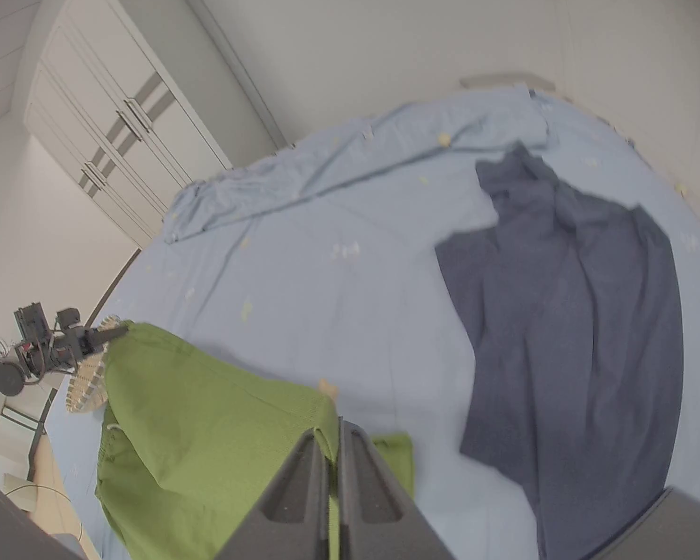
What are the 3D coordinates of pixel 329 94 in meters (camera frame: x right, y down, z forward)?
(-0.100, -1.107, 1.269)

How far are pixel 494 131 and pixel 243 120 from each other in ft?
4.529

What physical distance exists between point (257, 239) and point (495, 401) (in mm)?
559

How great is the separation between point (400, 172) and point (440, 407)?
1.595 feet

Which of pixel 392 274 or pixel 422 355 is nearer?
pixel 422 355

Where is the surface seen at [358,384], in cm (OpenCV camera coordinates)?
(1.1, 11.6, 25.9)

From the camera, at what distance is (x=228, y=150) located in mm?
1132

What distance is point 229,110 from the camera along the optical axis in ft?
3.720

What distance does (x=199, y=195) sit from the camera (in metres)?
0.937

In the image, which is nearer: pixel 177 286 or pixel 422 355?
pixel 422 355

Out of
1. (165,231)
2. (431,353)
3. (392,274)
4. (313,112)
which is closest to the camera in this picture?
(431,353)

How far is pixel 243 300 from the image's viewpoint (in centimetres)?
42.8

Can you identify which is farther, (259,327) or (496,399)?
(259,327)

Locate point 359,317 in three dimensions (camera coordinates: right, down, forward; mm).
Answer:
(13, 48, 319)

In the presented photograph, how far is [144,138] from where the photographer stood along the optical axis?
101.2 centimetres

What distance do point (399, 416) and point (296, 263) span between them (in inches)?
12.37

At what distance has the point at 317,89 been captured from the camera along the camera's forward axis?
125.3 centimetres

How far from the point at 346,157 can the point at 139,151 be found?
142.4 cm

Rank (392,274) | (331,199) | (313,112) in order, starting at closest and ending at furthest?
(392,274), (331,199), (313,112)

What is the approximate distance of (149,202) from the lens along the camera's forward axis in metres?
1.393

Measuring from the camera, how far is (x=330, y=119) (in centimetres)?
138.9

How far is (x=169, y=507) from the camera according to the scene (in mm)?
173

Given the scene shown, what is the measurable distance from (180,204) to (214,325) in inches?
34.96
